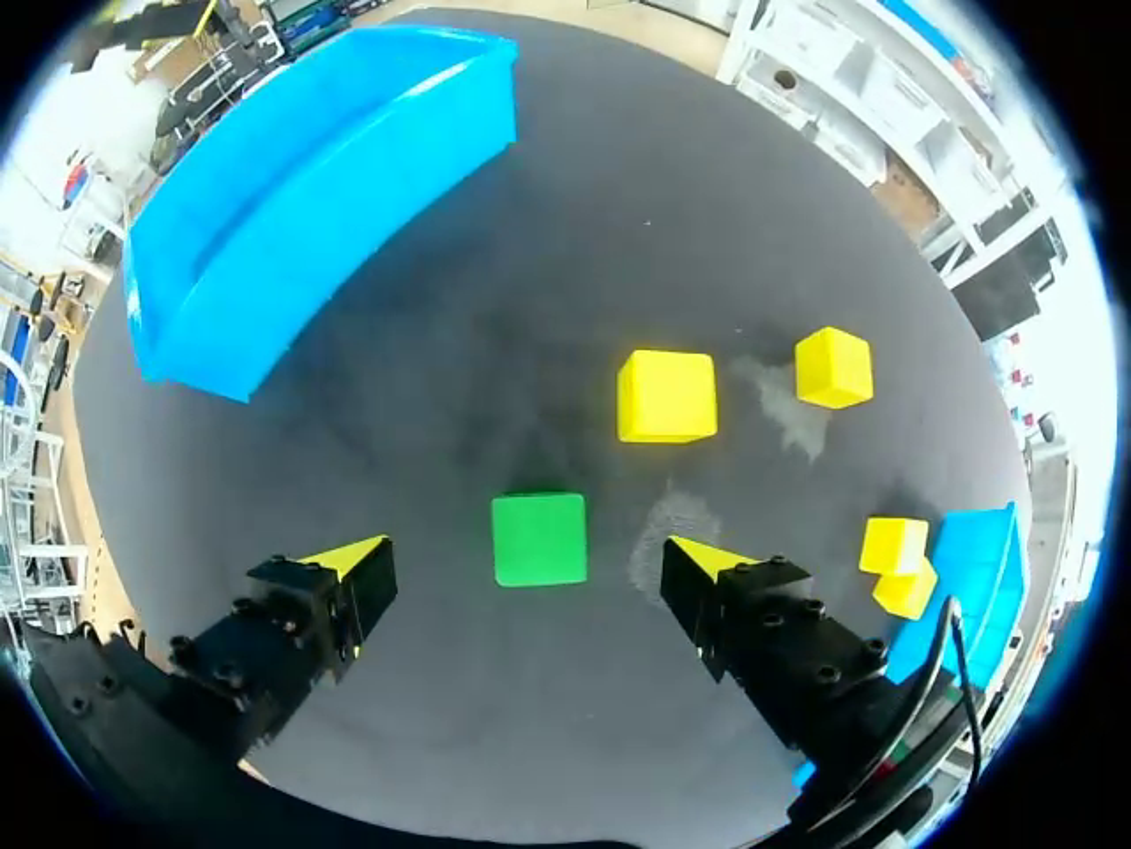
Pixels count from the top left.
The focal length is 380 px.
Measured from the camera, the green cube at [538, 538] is 113 millimetres away.
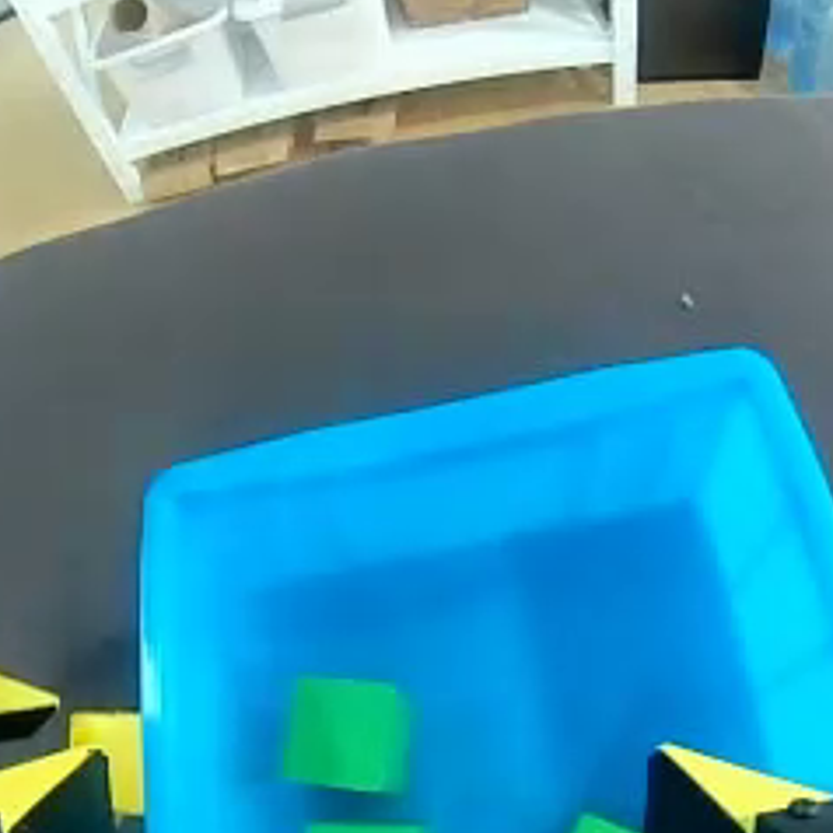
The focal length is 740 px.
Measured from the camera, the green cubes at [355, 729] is 190 millimetres away.
